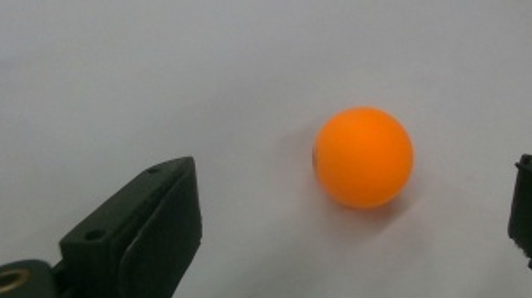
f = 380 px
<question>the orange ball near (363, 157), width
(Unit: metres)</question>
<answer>0.038 m</answer>
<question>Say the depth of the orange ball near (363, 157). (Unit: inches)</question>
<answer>5.4 in</answer>
